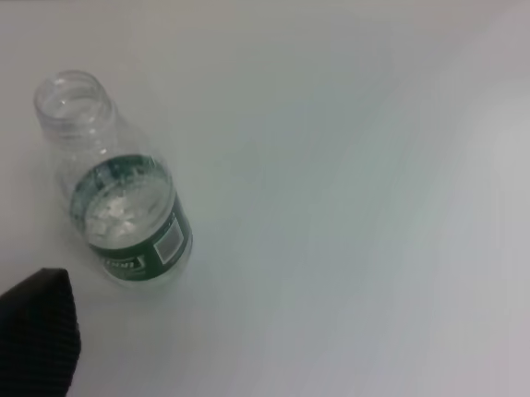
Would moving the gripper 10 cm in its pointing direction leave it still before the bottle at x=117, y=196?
Yes
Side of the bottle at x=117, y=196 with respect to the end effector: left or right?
I'm going with left.
